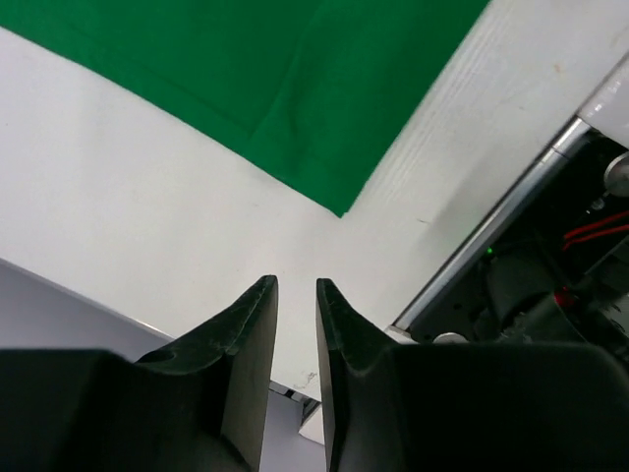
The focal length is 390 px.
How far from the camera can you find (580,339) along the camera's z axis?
6.59 inches

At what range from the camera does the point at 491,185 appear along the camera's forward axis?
0.833 feet

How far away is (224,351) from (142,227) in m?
0.271

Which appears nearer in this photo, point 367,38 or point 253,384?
point 253,384

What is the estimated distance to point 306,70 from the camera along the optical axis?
0.763 feet

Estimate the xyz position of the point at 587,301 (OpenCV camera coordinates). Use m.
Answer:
(0.137, 0.029, 0.188)

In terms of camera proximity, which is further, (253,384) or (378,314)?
(378,314)

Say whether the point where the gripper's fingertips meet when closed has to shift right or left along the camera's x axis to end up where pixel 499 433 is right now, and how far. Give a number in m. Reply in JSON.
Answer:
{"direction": "right", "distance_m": 0.020}

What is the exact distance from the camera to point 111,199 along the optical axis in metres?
0.309

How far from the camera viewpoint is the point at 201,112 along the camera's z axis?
257mm

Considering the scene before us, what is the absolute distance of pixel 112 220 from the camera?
1.049ft

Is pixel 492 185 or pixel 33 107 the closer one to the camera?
pixel 492 185

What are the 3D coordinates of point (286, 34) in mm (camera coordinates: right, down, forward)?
(-14, -122, 225)

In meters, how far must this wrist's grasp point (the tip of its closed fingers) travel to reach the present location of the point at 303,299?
0.182

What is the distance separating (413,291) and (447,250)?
45 millimetres

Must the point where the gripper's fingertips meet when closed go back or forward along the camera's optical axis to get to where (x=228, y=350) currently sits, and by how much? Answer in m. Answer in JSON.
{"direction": "back", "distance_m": 0.070}

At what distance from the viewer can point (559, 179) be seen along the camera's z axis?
9.73 inches

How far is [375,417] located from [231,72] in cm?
23.9

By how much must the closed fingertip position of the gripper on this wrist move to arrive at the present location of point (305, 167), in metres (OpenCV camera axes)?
(0.002, -0.068, 0.115)

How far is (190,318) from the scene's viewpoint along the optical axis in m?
0.364

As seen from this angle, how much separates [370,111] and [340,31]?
4.8 centimetres

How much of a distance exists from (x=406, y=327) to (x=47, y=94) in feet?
1.078

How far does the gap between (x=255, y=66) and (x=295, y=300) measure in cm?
18.6

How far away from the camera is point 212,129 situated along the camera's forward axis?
26.2cm

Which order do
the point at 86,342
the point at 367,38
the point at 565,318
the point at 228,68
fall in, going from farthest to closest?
the point at 86,342 → the point at 228,68 → the point at 367,38 → the point at 565,318

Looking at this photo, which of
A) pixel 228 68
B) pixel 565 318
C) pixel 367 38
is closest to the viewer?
pixel 565 318

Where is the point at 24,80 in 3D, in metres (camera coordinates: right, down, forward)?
(-0.202, -0.115, 0.268)
